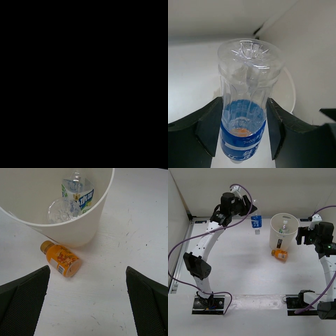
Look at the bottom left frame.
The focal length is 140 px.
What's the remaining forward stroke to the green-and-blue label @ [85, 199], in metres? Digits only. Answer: 0.207
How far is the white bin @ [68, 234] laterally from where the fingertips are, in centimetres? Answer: left by 3.9
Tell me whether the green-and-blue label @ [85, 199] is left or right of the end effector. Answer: left
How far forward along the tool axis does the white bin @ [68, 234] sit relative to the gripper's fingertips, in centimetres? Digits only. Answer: 10.3
